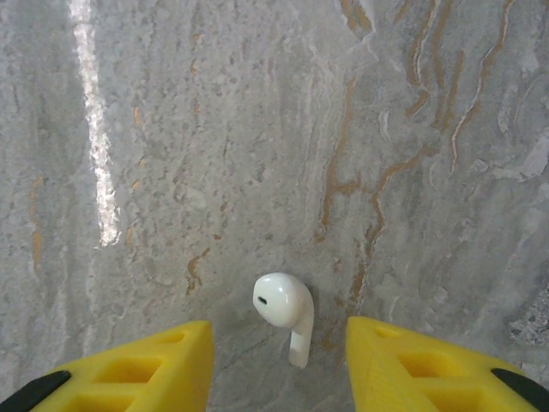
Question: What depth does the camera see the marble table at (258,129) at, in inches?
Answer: around 3.8 in

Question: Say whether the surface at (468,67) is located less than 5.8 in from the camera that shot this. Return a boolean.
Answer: true

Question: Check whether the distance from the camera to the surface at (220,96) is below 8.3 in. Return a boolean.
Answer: true

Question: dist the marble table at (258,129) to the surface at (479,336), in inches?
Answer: around 3.9 in

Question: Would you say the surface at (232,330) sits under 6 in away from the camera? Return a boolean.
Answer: true

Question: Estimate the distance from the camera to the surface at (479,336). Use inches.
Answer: around 4.4 in

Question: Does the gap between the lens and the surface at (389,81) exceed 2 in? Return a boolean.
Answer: true

